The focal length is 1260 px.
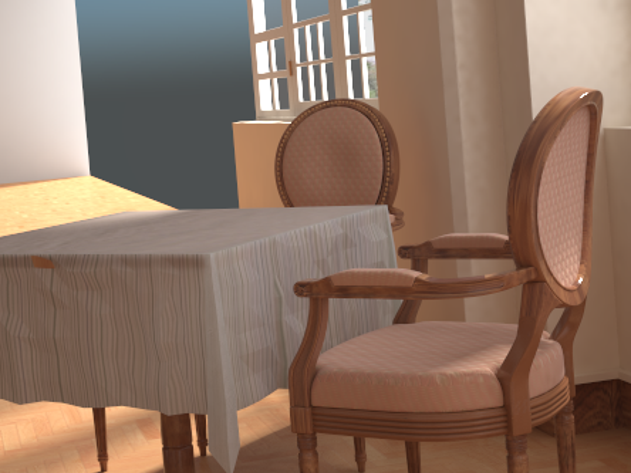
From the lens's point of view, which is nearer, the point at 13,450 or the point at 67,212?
the point at 13,450

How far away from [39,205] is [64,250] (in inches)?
411

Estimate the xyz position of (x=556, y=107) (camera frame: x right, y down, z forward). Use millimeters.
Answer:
(430, -233, 2280)

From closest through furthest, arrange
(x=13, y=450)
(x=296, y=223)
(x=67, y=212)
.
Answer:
(x=296, y=223)
(x=13, y=450)
(x=67, y=212)

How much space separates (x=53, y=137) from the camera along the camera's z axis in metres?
17.2

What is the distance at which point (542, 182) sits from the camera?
2.31 m

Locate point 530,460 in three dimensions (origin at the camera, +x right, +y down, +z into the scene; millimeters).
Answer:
(531, 554, 3222)

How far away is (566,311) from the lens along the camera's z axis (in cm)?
259

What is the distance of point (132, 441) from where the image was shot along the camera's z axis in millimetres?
3637

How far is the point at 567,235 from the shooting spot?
8.09 feet

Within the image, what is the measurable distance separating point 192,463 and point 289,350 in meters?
0.49

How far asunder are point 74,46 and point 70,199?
4.68 meters

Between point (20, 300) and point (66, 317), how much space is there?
4.8 inches

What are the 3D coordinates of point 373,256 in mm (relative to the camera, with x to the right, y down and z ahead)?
(130, 44, 2907)

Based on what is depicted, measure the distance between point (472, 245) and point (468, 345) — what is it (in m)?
0.28

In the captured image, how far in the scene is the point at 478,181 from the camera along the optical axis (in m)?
3.48

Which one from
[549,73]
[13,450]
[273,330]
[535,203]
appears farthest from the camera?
[13,450]

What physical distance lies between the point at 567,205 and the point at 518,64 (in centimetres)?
97

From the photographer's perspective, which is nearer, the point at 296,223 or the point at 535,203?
the point at 535,203

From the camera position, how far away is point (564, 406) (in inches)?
99.2

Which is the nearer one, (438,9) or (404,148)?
(438,9)

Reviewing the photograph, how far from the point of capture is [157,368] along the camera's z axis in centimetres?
242

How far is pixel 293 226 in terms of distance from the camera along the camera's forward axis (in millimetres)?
2683
